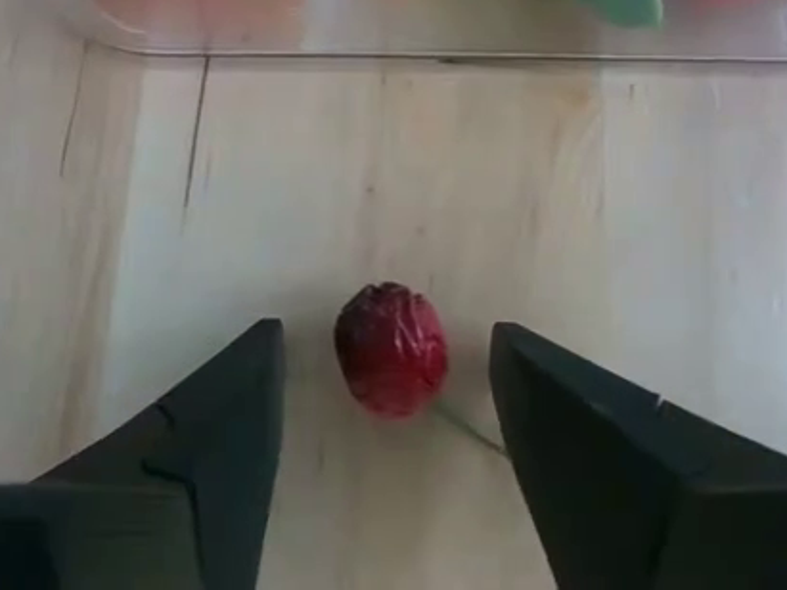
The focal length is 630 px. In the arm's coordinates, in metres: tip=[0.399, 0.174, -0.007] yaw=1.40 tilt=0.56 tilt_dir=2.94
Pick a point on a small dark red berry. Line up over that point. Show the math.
Small dark red berry: pixel (391, 347)
Going straight down, the gripper lands at: (403, 348)
Offset right in the image ≈ -0.003 m
Offset up in the image ≈ -0.001 m
Image right, in the arm's axes = (cos(yaw), sin(yaw)) = (cos(1.40), sin(1.40)) = (0.170, 0.985)
Image up, in the arm's axes = (-sin(yaw), cos(yaw)) = (-0.985, 0.170)
Move = offset right · image right + offset up · image up = -0.003 · (0.170, 0.985) + (-0.001) · (-0.985, 0.170) = (0.000, -0.003) m
Goal = tip + move = (0.399, 0.174) + (0.000, -0.003) = (0.399, 0.171) m
Length of the move = √(0.000² + (-0.003)²) = 0.003 m
Already lined up (within 0.02 m)? 0.003 < 0.02, so yes
